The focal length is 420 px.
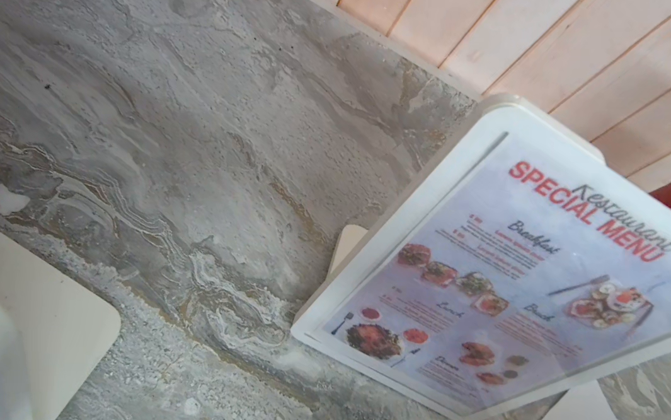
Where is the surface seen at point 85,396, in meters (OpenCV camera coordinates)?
(-0.155, 0.108, 0.251)

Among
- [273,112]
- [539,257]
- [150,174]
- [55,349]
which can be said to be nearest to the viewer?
[539,257]

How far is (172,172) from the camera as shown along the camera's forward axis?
1.062 feet

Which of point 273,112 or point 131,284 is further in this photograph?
point 273,112

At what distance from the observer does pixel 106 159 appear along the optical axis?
30.8cm

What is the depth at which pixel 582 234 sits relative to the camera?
0.641 ft

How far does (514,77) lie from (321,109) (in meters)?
0.236

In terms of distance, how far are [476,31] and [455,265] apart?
317mm

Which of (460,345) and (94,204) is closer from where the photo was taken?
(460,345)

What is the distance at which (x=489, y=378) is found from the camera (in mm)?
285

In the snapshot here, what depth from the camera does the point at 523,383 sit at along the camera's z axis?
280 mm

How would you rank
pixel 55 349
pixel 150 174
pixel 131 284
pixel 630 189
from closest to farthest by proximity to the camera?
1. pixel 630 189
2. pixel 55 349
3. pixel 131 284
4. pixel 150 174

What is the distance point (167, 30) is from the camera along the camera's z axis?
0.367 m

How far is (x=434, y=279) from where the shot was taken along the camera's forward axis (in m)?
0.235

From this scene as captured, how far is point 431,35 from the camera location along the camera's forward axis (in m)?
0.470

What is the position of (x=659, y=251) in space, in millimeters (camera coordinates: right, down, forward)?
(142, 18, 192)

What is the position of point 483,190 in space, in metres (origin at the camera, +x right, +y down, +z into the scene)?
(0.065, -0.007, 0.191)

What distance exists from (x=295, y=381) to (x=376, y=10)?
35.7 centimetres

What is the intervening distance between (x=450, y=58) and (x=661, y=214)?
34.5cm

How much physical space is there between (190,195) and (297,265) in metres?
0.097

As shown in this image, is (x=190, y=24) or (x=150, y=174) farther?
(x=190, y=24)

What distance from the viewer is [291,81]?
0.396 meters

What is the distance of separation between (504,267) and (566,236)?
33 millimetres
